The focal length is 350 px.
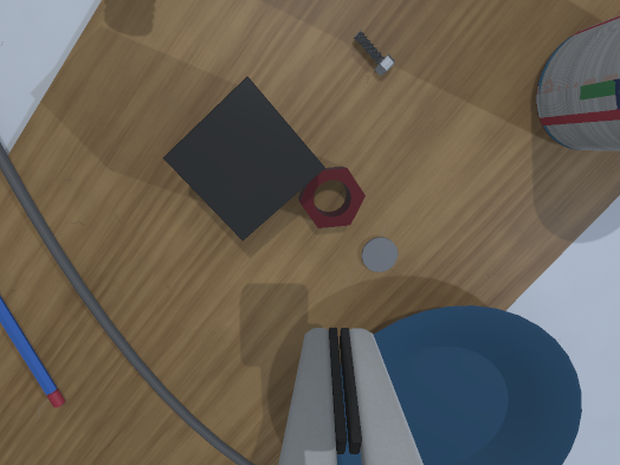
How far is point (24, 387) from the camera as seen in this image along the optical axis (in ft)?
0.75

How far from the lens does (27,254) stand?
20.9 centimetres

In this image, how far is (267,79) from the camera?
195 millimetres

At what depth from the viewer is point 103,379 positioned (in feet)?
0.76

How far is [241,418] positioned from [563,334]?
22.9 cm

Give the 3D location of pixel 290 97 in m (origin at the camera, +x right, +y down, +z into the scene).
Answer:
(-0.012, -0.076, 0.199)

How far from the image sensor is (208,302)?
22.4 cm

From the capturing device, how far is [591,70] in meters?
0.17

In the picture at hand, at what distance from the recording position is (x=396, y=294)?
0.23 meters

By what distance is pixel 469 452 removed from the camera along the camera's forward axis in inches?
10.29

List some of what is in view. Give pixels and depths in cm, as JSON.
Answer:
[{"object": "coin", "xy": [379, 254], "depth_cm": 22.3}, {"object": "cube", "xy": [244, 160], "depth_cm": 15.5}, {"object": "plate", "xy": [477, 406], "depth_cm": 25.2}, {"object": "bolt", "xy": [375, 55], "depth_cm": 19.0}, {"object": "nut", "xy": [347, 206], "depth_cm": 20.3}, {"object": "pencil", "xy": [14, 333], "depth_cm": 21.4}]

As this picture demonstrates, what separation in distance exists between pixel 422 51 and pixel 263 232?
0.14 metres

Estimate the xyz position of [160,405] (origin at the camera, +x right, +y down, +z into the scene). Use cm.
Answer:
(-10.4, 11.9, 24.0)

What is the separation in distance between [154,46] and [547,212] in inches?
9.82
